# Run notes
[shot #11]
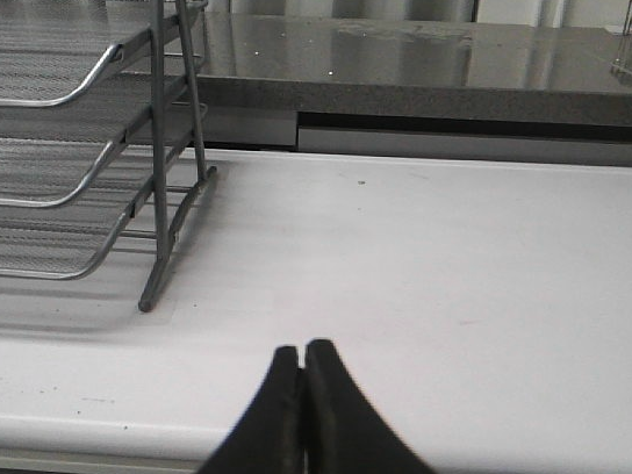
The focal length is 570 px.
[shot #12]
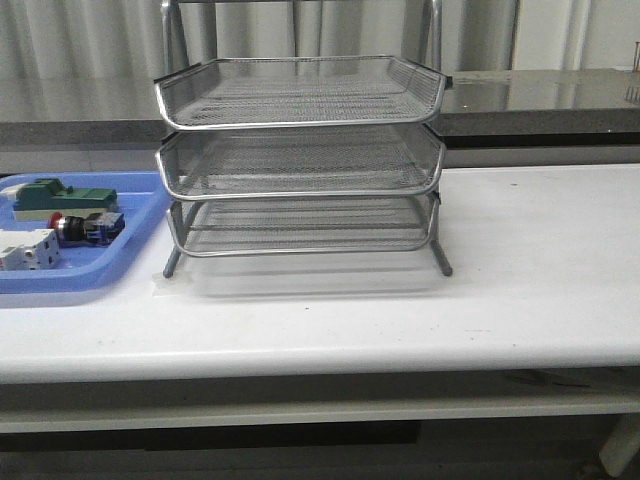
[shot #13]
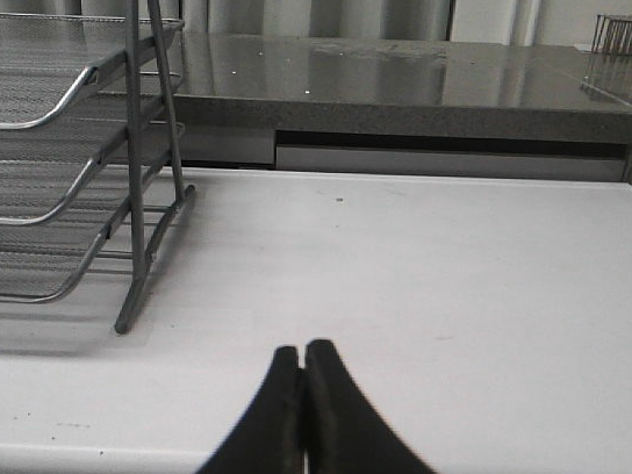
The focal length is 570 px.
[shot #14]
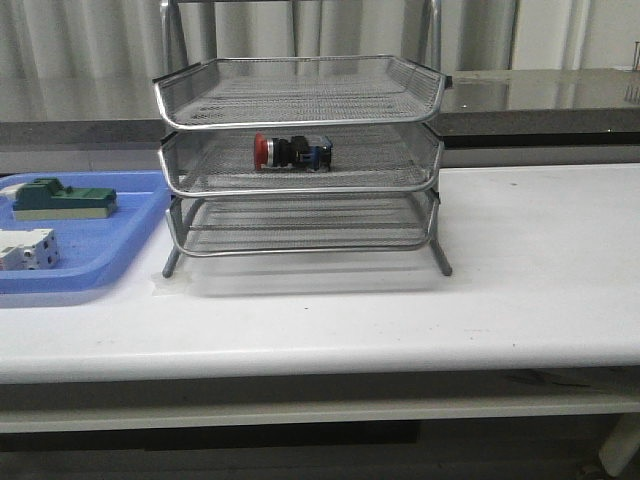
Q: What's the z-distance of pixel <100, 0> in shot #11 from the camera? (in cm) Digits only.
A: 63.5
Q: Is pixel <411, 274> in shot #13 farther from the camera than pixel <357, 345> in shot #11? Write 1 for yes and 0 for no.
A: 1
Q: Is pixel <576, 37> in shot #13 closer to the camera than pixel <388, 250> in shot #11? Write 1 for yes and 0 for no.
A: 0
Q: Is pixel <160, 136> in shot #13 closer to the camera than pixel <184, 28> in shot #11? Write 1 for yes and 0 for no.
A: 0
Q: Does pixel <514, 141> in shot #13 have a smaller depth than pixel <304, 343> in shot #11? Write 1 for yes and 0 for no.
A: 0
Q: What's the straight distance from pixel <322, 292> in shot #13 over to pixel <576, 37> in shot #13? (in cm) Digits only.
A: 98.2
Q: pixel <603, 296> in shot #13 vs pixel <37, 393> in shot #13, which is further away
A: pixel <603, 296> in shot #13
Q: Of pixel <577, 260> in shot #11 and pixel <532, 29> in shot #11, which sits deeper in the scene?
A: pixel <532, 29> in shot #11
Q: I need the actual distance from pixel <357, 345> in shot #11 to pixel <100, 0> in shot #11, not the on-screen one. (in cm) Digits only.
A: 49.4
